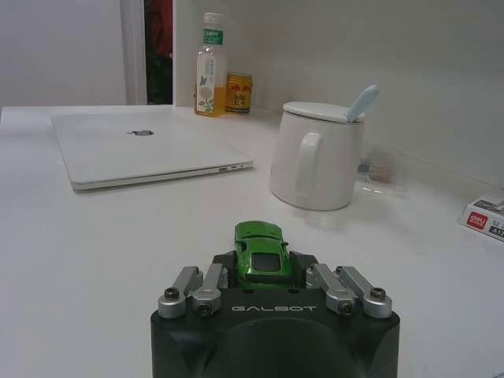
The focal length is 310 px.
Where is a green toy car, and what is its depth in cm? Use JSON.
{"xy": [263, 265], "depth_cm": 19.3}
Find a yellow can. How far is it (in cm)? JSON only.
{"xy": [239, 90], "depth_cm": 69.5}
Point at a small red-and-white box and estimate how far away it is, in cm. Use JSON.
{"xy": [483, 214], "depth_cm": 30.1}
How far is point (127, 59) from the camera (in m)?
1.911
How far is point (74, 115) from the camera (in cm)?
53.6
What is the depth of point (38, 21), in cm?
162.6
